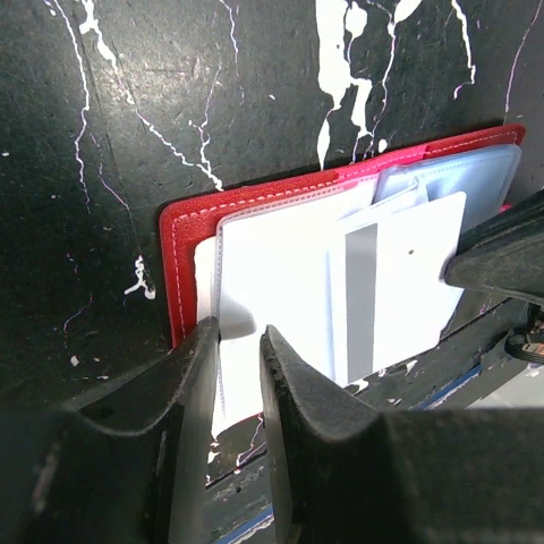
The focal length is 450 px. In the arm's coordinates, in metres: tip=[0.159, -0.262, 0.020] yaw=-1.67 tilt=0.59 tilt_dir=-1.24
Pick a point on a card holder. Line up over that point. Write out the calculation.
Card holder: at (181, 261)
Going straight down, the gripper lands at: (233, 328)
Offset right in the picture ≈ -0.015 m
Offset up in the picture ≈ 0.031 m
Picture right, in the arm's axes = (cos(yaw), sin(yaw)) = (cos(-1.67), sin(-1.67)) = (-0.099, -0.995)
Picture up, in the arm's axes = (-sin(yaw), cos(yaw)) = (0.995, -0.099)
Move = offset right × picture right + offset up × picture up = -0.015 × (-0.099, -0.995) + 0.031 × (0.995, -0.099) = (0.032, 0.012) m
Target = tip + move = (0.159, -0.262) + (0.032, 0.012) = (0.191, -0.250) m
Distance to move = √(0.032² + 0.012²) = 0.034 m
Already lined up (within 0.02 m)? 0.034 ≥ 0.02, so no
